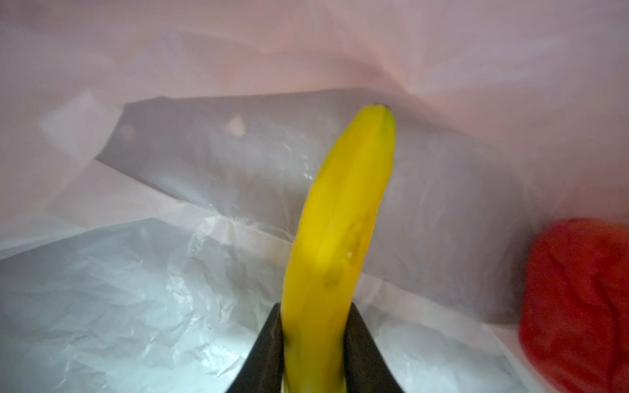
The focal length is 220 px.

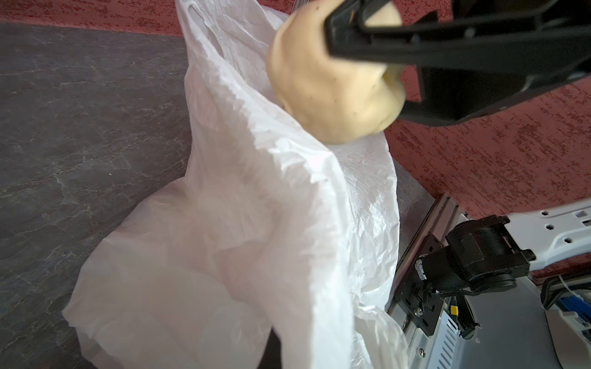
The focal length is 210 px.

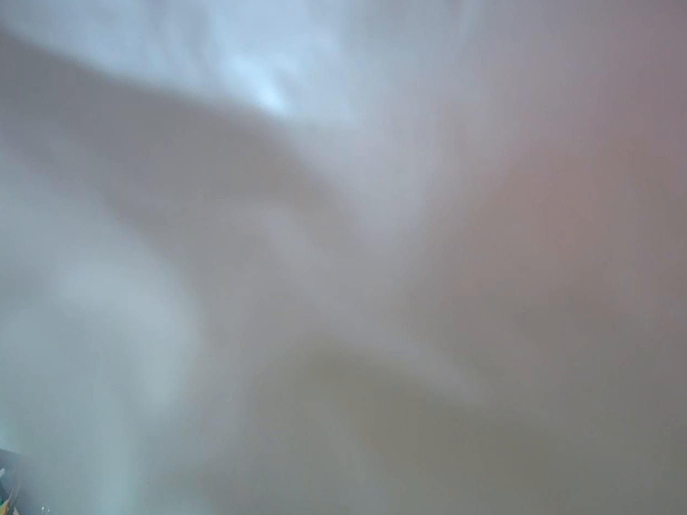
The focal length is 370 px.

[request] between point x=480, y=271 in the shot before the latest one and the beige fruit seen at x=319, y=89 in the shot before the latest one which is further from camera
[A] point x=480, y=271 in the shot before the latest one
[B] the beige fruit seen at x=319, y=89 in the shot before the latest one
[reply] [A]
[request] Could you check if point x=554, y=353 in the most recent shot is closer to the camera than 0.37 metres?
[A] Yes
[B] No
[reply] [A]
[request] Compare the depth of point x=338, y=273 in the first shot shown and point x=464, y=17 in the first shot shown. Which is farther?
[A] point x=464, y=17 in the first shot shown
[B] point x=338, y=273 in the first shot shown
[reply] [A]
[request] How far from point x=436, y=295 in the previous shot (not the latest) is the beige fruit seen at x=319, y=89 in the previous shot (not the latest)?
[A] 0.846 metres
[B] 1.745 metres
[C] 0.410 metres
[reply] [C]
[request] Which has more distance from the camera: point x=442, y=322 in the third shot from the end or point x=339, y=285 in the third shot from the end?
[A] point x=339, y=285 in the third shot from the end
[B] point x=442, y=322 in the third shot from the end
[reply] [B]
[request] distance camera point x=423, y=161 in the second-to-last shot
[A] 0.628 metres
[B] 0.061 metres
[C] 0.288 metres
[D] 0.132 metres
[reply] [A]
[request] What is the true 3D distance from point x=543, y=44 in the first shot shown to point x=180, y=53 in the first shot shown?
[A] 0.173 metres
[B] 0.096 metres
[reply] [A]
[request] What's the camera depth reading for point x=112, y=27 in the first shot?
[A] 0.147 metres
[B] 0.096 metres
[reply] [B]
